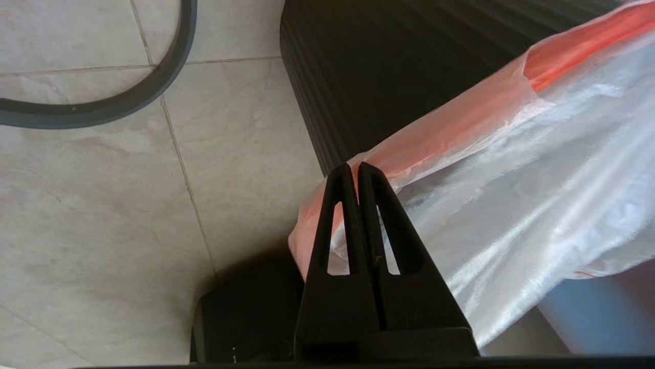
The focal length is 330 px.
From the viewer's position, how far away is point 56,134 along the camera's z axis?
0.344 meters

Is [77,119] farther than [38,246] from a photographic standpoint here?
No

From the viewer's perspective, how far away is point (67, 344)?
0.635 m

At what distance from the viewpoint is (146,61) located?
31.8 centimetres

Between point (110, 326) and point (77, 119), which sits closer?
point (77, 119)

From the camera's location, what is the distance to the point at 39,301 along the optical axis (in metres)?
0.519

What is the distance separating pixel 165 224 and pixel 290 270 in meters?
0.218

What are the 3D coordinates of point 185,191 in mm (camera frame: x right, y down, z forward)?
(-195, 4, 455)

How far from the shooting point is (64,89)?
12.33 inches

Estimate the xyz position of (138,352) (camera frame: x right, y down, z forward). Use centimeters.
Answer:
(-43.5, 37.8, 75.6)

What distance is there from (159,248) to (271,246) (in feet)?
0.618

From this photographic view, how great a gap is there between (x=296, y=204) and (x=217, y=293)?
21.3 centimetres

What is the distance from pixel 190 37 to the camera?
31.1 centimetres

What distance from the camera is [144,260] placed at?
530 mm

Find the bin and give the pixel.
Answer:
(368, 77)

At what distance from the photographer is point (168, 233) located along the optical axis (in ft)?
1.654

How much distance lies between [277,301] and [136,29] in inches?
15.67

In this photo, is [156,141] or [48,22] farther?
[156,141]
